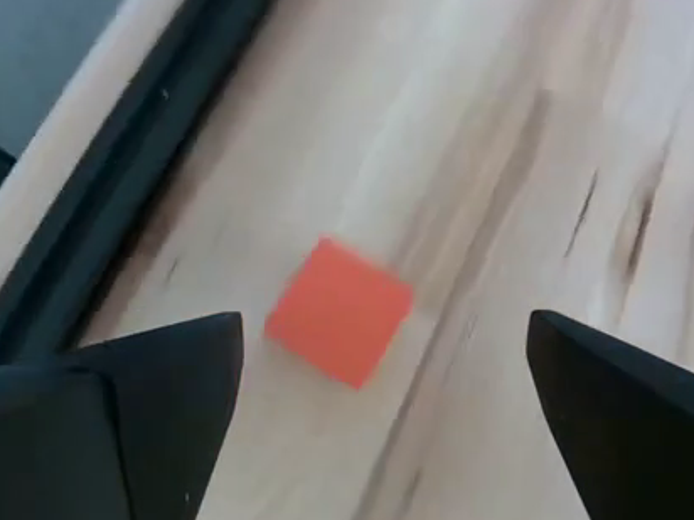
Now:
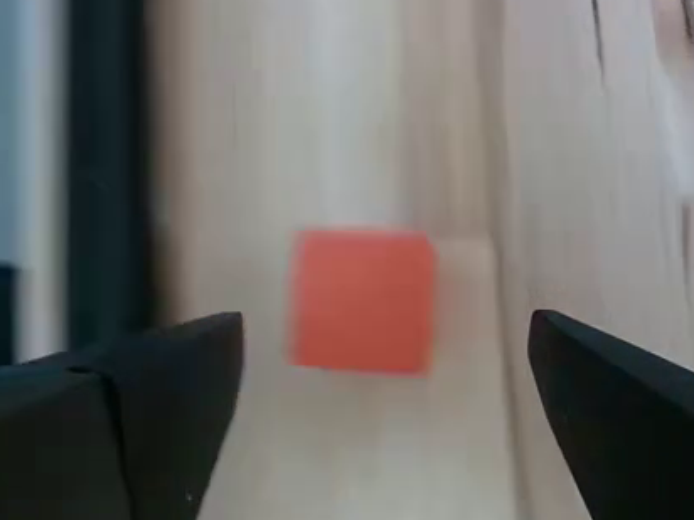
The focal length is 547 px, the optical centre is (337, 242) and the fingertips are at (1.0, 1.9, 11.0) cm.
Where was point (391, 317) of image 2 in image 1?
[363, 335]
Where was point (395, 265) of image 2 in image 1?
[386, 299]
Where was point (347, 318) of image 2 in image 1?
[330, 320]
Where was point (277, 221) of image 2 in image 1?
[290, 216]
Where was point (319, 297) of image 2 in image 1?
[311, 291]
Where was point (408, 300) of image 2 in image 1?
[377, 327]
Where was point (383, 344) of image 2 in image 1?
[346, 351]
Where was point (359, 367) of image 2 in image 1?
[318, 360]
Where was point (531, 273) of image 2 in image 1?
[452, 359]
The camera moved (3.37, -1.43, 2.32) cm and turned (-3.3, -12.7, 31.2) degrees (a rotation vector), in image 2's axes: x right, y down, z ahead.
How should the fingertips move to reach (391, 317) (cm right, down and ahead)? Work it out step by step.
In image 1: (363, 335)
Lens distortion: small
Corrected for the turn = (363, 335) rotated by (3.3, 12.7, -31.2) degrees = (520, 247)
Shift in x = 520 - 391 = 129 px
Pixels from centre = 520 - 337 = 183 px
Depth = (focal length * move right - pixels from centre * move ahead) / shift = (547 * 3.37 - 183 * 2.32) / 129 = (1843.39 - 424.56) / 129 = 1418.83 / 129 = 11.0 cm
Right of the camera = (x - centre x) * depth / focal length = (391 - 337) * 11.0 / 547 = 1.1 cm
Down from the camera = (y - centre y) * depth / focal length = (317 - 242) * 11.0 / 547 = 1.5 cm
Offset = (right, down, depth) - fingertips = (1.1, 1.5, 11.0) - (1.0, 1.9, 11.0) = (0.1, -0.4, 0.0) cm
Between the fingers? yes
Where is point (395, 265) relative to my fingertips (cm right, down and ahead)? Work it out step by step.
In image 1: (386, 299)
Lens distortion: small
Corrected for the turn = (386, 299) rotated by (3.3, 12.7, -31.2) degrees = (522, 202)
Shift in x = 522 - 395 = 127 px
Pixels from centre = 522 - 337 = 185 px
Depth = (focal length * move right - pixels from centre * move ahead) / shift = (547 * 3.37 - 185 * 2.32) / 127 = (1843.39 - 429.2) / 127 = 1414.19 / 127 = 11.1 cm
Right of the camera = (x - centre x) * depth / focal length = (395 - 337) * 11.1 / 547 = 1.2 cm
Down from the camera = (y - centre y) * depth / focal length = (265 - 242) * 11.1 / 547 = 0.5 cm
Offset = (right, down, depth) - fingertips = (1.2, 0.5, 11.1) - (1.0, 1.9, 11.0) = (0.2, -1.4, 0.1) cm
Between the fingers? maybe
